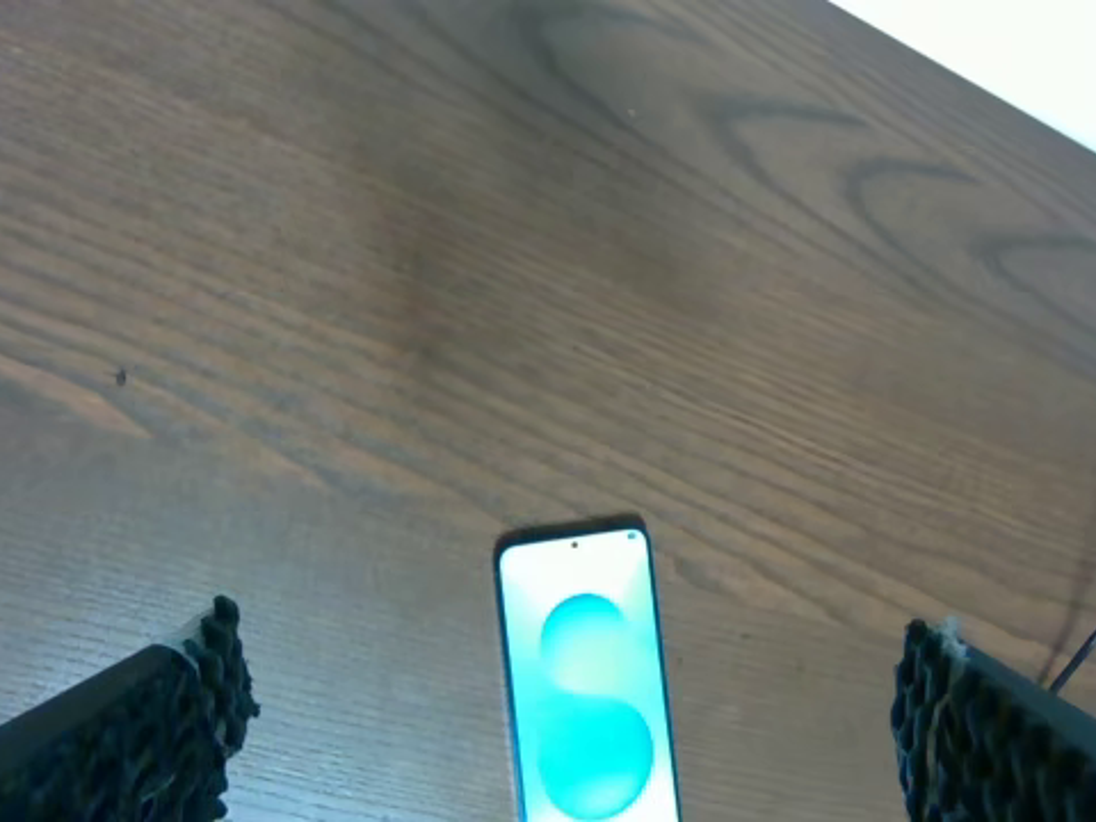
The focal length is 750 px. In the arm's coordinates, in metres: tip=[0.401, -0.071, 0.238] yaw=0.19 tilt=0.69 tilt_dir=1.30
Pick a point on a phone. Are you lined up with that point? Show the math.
Phone: pixel (576, 569)
Going straight down, the gripper lands at: (380, 566)
Offset right in the image ≈ 0.087 m
Offset up in the image ≈ -0.002 m
Image right, in the arm's axes = (cos(yaw), sin(yaw)) = (cos(0.19), sin(0.19)) = (0.982, 0.189)
Image up, in the arm's axes = (-sin(yaw), cos(yaw)) = (-0.189, 0.982)
Move = offset right * image right + offset up * image up = 0.087 * (0.982, 0.189) + (-0.002) * (-0.189, 0.982) = (0.086, 0.014) m
Goal = tip + move = (0.401, -0.071) + (0.086, 0.014) = (0.487, -0.057) m
Distance to move = sqrt(0.086^2 + 0.014^2) = 0.087 m
Lined up (within 0.02 m)? 0.087 >= 0.02, so no
